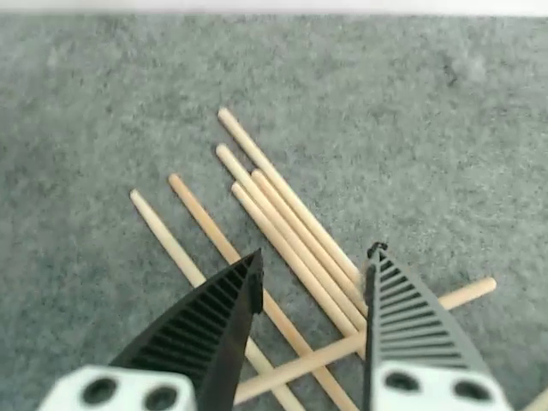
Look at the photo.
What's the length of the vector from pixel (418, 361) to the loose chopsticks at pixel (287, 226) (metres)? 0.105 metres
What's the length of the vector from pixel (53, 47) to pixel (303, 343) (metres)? 0.206 metres
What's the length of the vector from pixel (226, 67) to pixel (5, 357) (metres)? 0.172 metres
